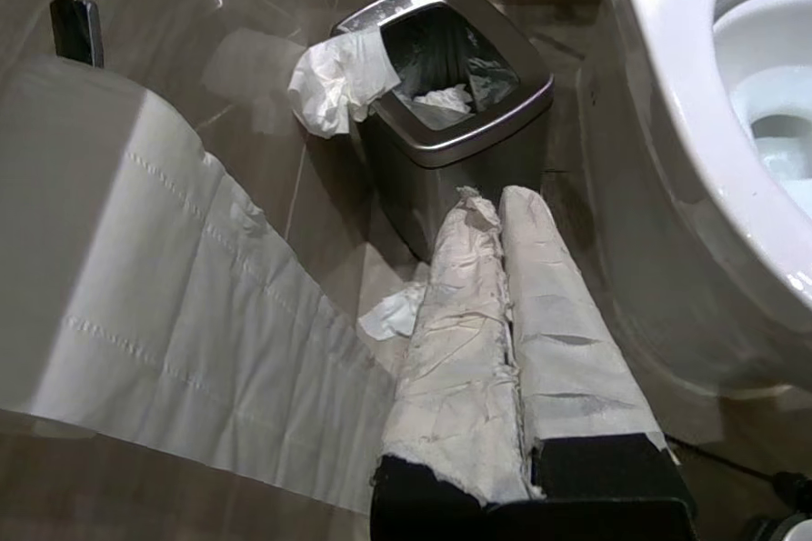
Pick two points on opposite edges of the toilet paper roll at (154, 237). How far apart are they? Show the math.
Actual size ≈ 10.1 cm
Endpoints: (108, 435), (183, 119)
Size in pixels = sqrt((183 - 108)^2 + (435 - 119)^2) = 325 px
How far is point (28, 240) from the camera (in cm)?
15.4
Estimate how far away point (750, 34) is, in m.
0.540
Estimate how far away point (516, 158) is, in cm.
63.4
